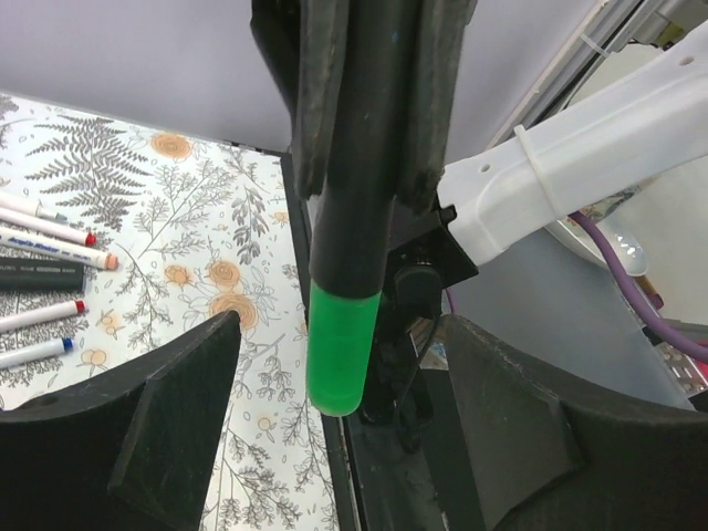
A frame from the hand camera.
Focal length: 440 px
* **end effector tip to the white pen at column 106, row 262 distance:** 260 mm
